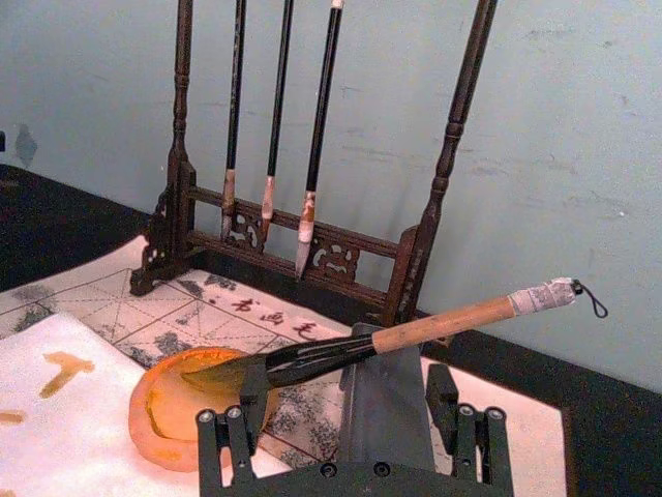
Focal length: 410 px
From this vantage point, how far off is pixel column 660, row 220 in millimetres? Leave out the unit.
343
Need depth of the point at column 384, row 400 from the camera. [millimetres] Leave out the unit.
224
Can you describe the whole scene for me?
A calligraphy or painting setup is laid out on a dark table against a pale blue wall. Three brushes hang from a dark wooden rack, and a larger brush rests with its tip at an orange dish beside a white sheet with yellow-brown marks. Black gripper jaws show at the bottom of the view.
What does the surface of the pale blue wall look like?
It is mostly plain, with faint dark scuffs and scratches here and there.
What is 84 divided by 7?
12
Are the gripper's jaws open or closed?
They are open.
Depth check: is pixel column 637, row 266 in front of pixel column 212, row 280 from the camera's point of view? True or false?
True
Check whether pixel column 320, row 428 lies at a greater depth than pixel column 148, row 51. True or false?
False
